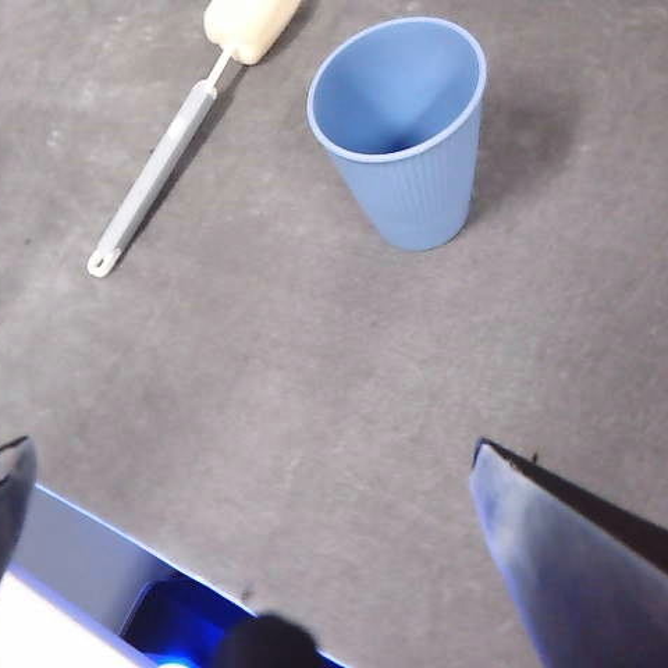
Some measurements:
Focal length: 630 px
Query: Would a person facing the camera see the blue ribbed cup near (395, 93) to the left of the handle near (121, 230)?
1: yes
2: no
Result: 1
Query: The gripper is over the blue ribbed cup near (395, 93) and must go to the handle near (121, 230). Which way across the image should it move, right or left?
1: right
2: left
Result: 2
